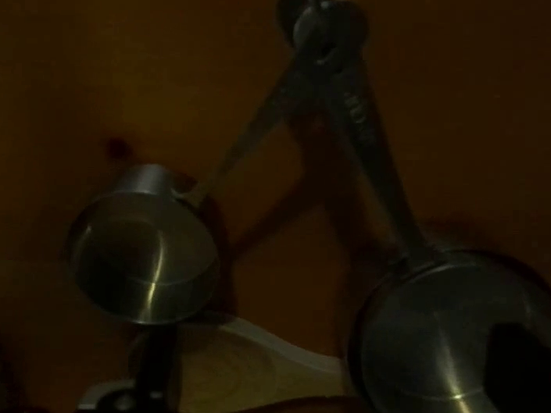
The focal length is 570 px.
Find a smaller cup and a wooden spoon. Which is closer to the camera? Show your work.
Smaller cup: pixel (144, 259), depth ≈ 24.3 cm
Wooden spoon: pixel (263, 372), depth ≈ 27.8 cm
Compare the depths: 24.3 < 27.8
Answer: smaller cup
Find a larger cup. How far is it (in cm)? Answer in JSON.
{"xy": [429, 352], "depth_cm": 22.1}
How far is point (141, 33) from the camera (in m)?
0.213
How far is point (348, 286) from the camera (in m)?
0.262
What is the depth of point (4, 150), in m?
0.233
